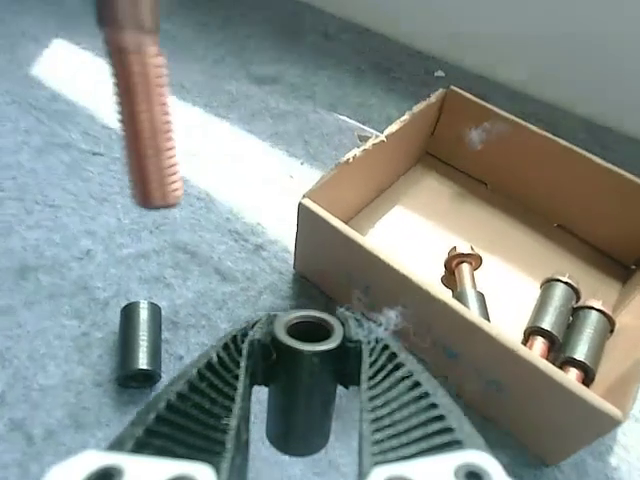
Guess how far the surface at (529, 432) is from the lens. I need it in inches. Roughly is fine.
8
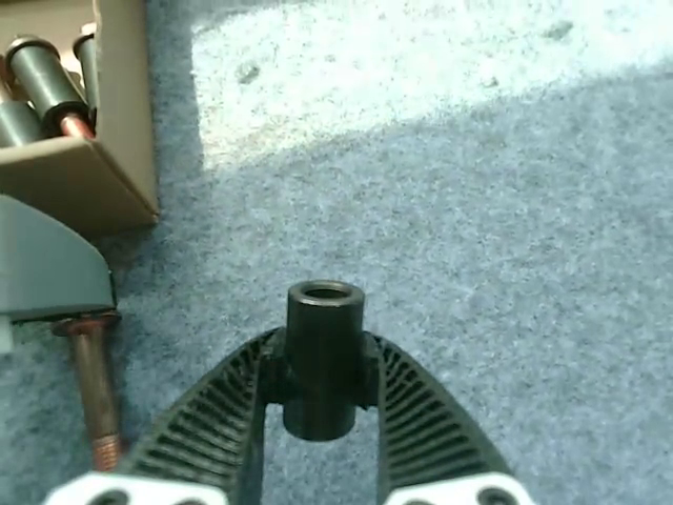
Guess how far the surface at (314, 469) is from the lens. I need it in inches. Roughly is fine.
6
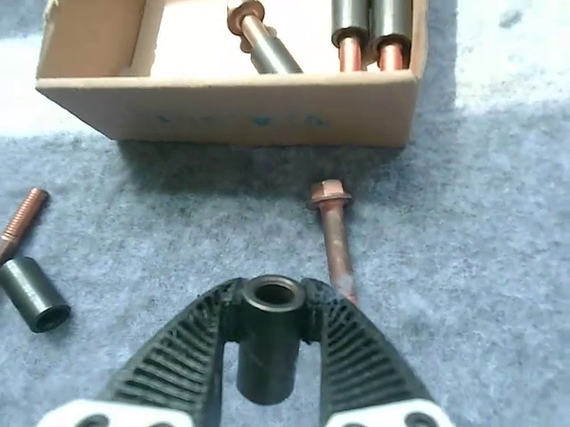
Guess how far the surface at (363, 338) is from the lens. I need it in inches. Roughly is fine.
4
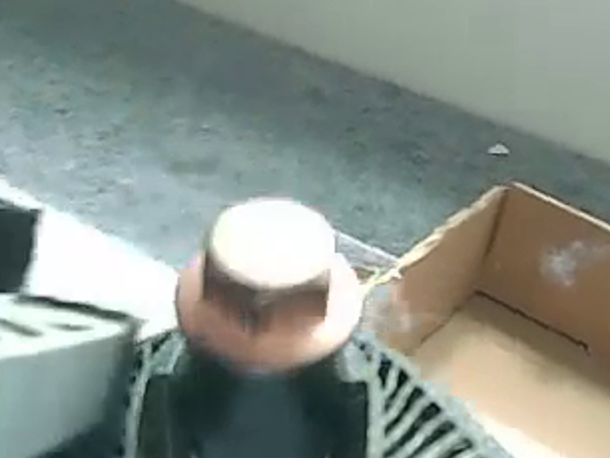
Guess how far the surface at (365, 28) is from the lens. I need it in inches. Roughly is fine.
21
